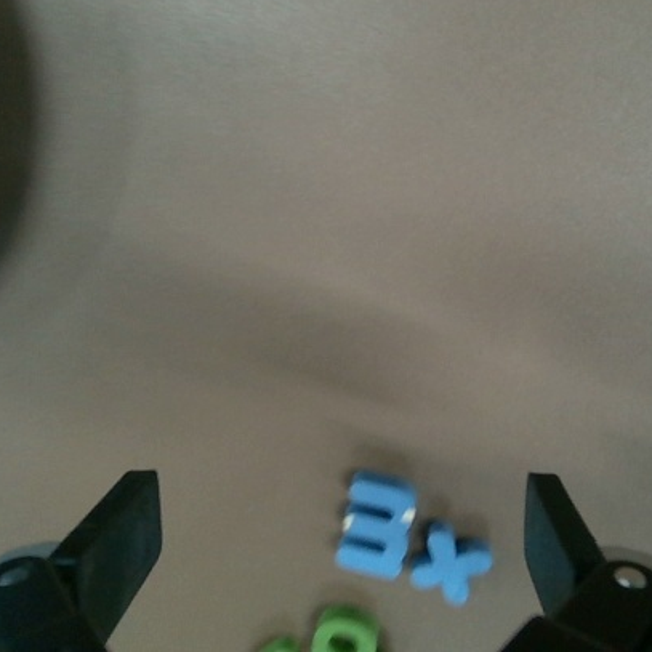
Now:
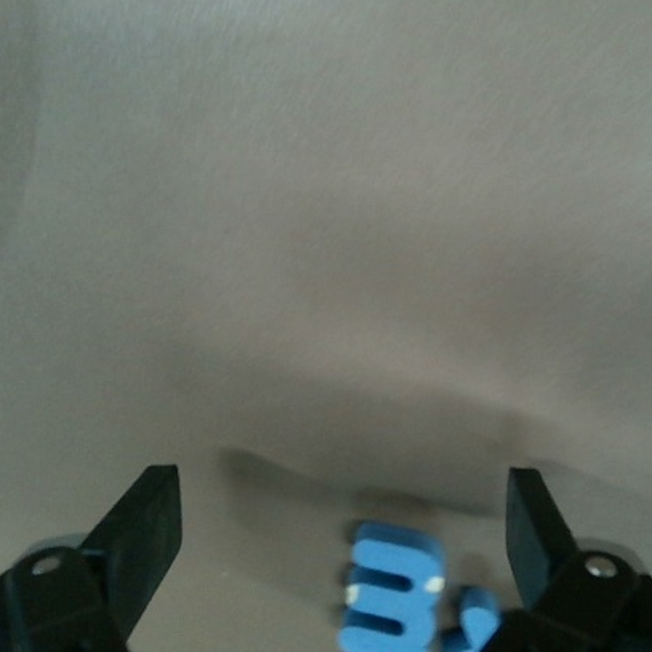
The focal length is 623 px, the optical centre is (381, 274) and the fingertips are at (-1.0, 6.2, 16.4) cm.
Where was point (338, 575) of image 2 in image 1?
[337, 510]
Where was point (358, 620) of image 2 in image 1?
[350, 544]
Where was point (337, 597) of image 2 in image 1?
[335, 526]
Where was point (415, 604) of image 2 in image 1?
[394, 531]
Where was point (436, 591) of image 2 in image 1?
[410, 521]
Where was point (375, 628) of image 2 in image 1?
[363, 550]
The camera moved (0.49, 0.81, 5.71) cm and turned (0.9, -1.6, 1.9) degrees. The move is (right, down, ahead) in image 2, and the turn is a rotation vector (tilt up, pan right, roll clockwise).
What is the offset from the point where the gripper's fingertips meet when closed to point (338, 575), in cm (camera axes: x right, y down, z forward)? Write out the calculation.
Match in image 1: (337, 510)
Lens distortion: small
Without the rotation = (337, 510) rotated by (-0.9, 1.6, -1.9) degrees = (362, 522)
Shift in y = 522 − 575 = -53 px
Pixels from centre = 522 − 274 = 248 px
Depth = (focal length × move down − pixels from centre × move ahead) ÷ shift = (623 × 0.81 − 248 × 5.71) ÷ (-53) = (504.63 − 1416.08) ÷ (-53) = -911.45 ÷ (-53) = 17.2 cm
Right of the camera = (x − centre x) × depth ÷ focal length = (338 − 381) × 17.2 ÷ 623 = -1.2 cm
Down from the camera = (y − centre y) × depth ÷ focal length = (575 − 274) × 17.2 ÷ 623 = 8.3 cm
Offset = (right, down, depth) − fingertips = (-1.2, 8.3, 17.2) − (-1.0, 6.2, 16.4) = (-0.2, 2.1, 0.8) cm
Between the fingers? no
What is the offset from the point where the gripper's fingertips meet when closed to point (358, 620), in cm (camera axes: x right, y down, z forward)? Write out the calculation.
Match in image 1: (350, 544)
Lens distortion: small
Without the rotation = (350, 544) rotated by (-0.9, 1.6, -1.9) degrees = (376, 556)
Shift in y = 556 − 620 = -64 px
Pixels from centre = 556 − 274 = 282 px
Depth = (focal length × move down − pixels from centre × move ahead) ÷ shift = (623 × 0.81 − 282 × 5.71) ÷ (-64) = (504.63 − 1610.22) ÷ (-64) = -1105.59 ÷ (-64) = 17.3 cm
Right of the camera ≈ -0.7 cm
Down from the camera ≈ 9.8 cm
Offset = (right, down, depth) − fingertips = (-0.7, 9.8, 17.3) − (-1.0, 6.2, 16.4) = (0.3, 3.6, 0.9) cm
Between the fingers? no
